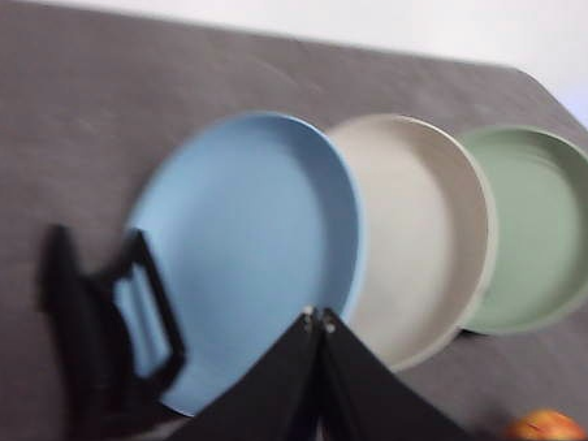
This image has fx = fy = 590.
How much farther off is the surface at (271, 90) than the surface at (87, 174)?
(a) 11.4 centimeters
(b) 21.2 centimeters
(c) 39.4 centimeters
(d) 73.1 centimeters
b
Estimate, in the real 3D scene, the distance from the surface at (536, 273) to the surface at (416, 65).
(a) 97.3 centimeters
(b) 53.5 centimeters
b
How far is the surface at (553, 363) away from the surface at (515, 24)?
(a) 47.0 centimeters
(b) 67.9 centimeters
b
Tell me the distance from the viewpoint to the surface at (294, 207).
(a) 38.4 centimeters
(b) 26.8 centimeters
a
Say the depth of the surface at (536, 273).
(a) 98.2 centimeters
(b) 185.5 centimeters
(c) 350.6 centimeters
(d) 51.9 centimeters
d
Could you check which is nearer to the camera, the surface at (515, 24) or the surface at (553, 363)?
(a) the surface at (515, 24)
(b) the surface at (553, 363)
b
